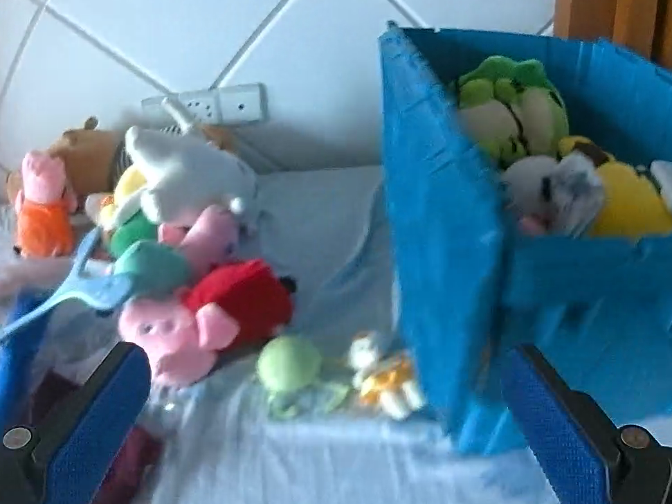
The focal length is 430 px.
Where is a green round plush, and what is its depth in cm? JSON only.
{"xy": [291, 361], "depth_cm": 43.1}
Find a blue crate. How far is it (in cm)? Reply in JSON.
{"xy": [640, 324], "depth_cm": 20.7}
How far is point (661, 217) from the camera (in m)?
0.306
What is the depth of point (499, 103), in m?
0.610
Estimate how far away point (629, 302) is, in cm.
19.2
